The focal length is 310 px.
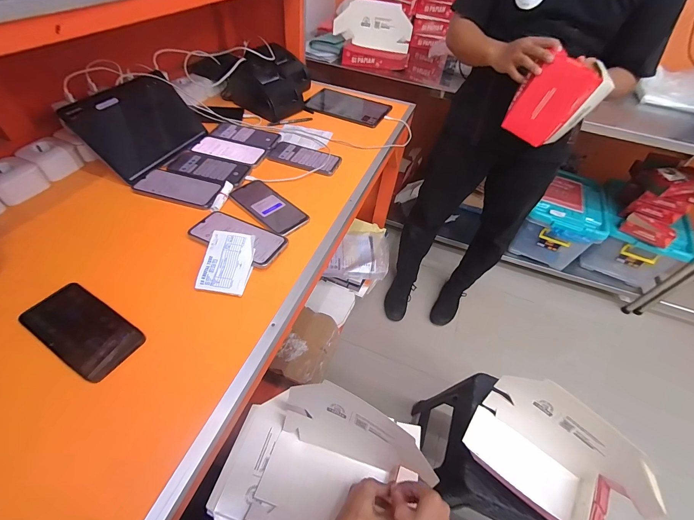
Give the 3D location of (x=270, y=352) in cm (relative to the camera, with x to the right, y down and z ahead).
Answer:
(-11.2, 13.4, 44.4)

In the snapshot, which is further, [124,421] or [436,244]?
[436,244]

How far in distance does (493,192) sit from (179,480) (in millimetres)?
1194

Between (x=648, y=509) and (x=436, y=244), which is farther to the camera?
(x=436, y=244)

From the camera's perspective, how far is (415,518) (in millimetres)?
427

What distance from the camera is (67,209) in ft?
1.92

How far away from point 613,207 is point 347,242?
4.290 ft

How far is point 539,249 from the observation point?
1.51m

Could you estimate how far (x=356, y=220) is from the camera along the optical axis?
1336 millimetres

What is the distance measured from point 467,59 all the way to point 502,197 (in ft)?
1.57

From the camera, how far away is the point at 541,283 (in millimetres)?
1841

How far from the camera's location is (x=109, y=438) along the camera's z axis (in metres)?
0.65

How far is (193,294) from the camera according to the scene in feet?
2.54

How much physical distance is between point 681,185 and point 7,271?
2068 mm

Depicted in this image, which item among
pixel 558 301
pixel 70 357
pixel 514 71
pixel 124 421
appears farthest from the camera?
pixel 558 301

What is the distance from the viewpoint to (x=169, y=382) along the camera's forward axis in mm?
750

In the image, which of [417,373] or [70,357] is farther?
[417,373]

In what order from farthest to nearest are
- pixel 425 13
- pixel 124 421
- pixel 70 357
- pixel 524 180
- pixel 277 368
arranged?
pixel 425 13, pixel 524 180, pixel 277 368, pixel 124 421, pixel 70 357

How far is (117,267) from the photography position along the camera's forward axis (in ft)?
2.10

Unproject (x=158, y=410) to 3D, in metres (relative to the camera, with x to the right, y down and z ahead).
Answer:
(-0.456, 0.365, 0.736)

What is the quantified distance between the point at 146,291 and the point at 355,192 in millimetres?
532

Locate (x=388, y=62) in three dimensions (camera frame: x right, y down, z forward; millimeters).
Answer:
(162, -781, 1205)

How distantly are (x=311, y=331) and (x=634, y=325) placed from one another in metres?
1.68
